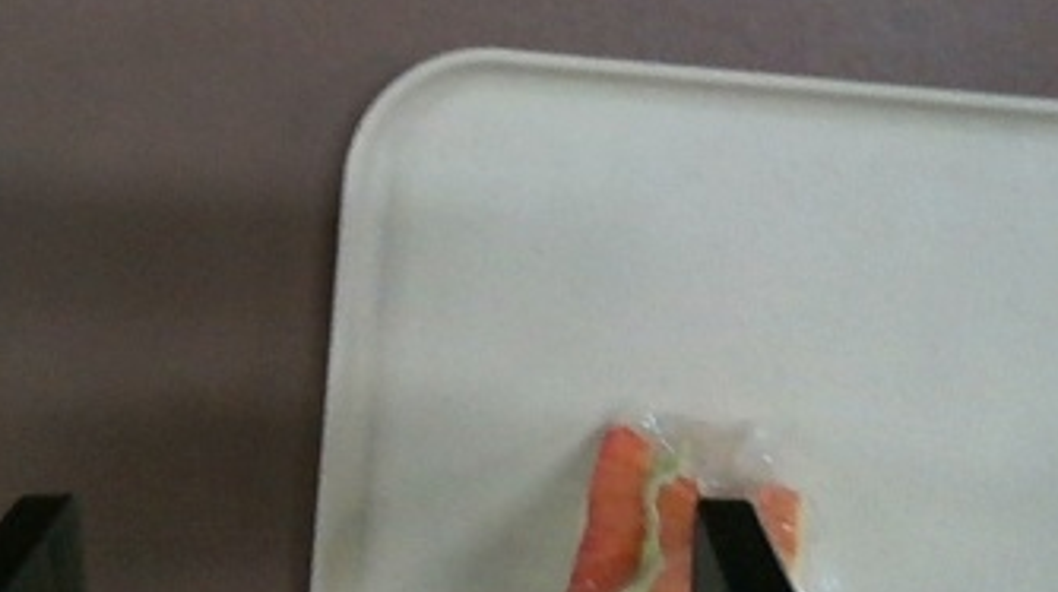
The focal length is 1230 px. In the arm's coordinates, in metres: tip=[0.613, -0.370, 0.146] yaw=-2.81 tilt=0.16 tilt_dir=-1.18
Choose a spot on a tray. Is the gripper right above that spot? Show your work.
Tray: at (1050, 311)
Where the gripper would land: (441, 345)
Offset right in the image ≈ 0.152 m
Offset up in the image ≈ 0.005 m
Image right, in the arm's axes = (cos(yaw), sin(yaw)) = (cos(-2.81), sin(-2.81)) = (-0.946, -0.326)
Image up, in the arm's axes = (-sin(yaw), cos(yaw)) = (0.326, -0.946)
Move = offset right * image right + offset up * image up = 0.152 * (-0.946, -0.326) + 0.005 * (0.326, -0.946) = (-0.142, -0.054) m
New position = tip + move = (0.613, -0.370) + (-0.142, -0.054) = (0.471, -0.424) m
Length of the move = sqrt((-0.142)^2 + (-0.054)^2) = 0.152 m
Lined up (within 0.02 m)? 0.152 >= 0.02, so no
